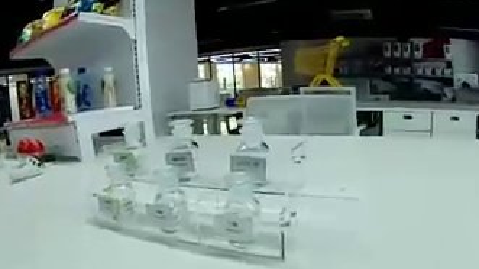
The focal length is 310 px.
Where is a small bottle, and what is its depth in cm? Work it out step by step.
Position in the image: (180, 156)
Edge pixels: (180, 119), (180, 180)
Apparent size = 180 - 119 = 61 px
Real size ≈ 9.1 cm
Depth = focal length * real size / apparent size = 310 * 9.1 / 61 = 46.2 cm
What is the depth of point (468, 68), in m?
3.908
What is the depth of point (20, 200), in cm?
61.0
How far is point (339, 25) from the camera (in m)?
4.783
